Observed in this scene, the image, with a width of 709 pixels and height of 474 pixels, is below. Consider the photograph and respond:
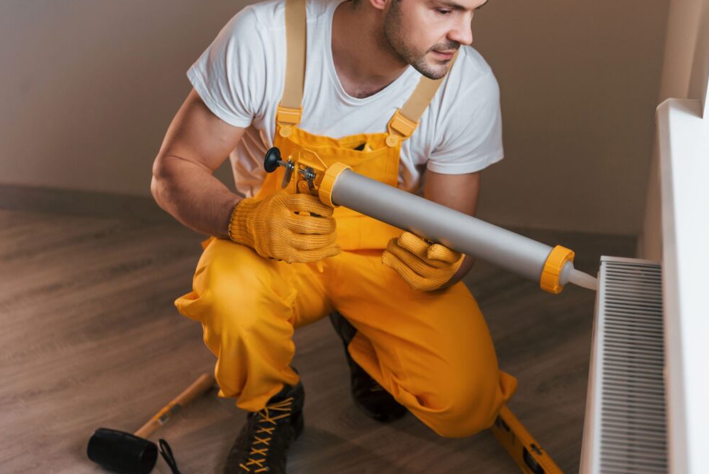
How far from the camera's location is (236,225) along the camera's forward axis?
146 cm

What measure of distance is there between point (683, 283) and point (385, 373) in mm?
791

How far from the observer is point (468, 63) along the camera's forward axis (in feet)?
5.13

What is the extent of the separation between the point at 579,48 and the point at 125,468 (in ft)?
4.46

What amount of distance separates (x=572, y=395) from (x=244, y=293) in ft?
2.55

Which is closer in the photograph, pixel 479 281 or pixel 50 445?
pixel 50 445

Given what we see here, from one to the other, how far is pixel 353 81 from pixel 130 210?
120 centimetres

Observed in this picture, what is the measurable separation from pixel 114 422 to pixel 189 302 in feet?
1.49

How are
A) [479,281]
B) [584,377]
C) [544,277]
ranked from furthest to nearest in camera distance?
[479,281] → [584,377] → [544,277]

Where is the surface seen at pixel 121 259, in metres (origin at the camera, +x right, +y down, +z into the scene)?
(-0.63, 0.06, 2.35)

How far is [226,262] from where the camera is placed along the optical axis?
1463 mm

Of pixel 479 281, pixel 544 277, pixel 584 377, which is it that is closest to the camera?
pixel 544 277

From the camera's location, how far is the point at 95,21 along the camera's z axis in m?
2.29

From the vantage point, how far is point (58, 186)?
254cm

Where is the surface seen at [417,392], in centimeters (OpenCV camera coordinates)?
(11, 27, 152)

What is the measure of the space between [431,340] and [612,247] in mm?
904

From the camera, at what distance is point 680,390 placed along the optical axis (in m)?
0.75

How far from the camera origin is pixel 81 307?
7.00 ft

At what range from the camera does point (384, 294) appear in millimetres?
1551

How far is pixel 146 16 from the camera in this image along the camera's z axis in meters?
2.25

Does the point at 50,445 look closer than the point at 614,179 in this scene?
Yes

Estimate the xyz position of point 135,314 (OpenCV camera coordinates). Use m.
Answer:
(-0.53, 0.19, 2.11)

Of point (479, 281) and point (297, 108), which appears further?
point (479, 281)
